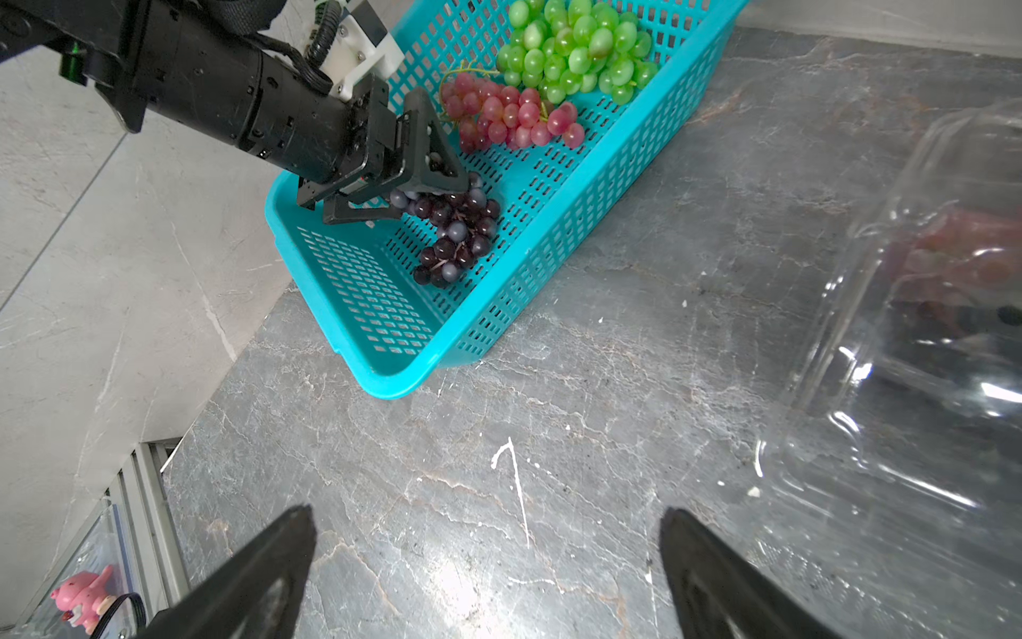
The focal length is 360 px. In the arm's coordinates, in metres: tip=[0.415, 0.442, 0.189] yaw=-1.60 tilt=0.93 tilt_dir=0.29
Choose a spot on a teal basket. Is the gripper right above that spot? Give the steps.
Teal basket: pixel (399, 327)
Where the gripper would land: (594, 499)
Error right in the picture ≈ -0.132 m
Error up in the picture ≈ 0.116 m
Picture right, in the arm's axes = (cos(yaw), sin(yaw)) = (cos(-1.60), sin(-1.60)) = (-0.029, -1.000)
Picture up, in the arm's axes = (-sin(yaw), cos(yaw)) = (1.000, -0.029)
Move = error right * picture right + error up * picture up = -0.132 * (-0.029, -1.000) + 0.116 * (1.000, -0.029) = (0.120, 0.129) m
New position = tip + move = (0.415, 0.442) + (0.120, 0.129) = (0.535, 0.571) m
Distance to move = sqrt(0.120^2 + 0.129^2) = 0.176 m
Lined up (within 0.02 m)? 0.176 >= 0.02, so no
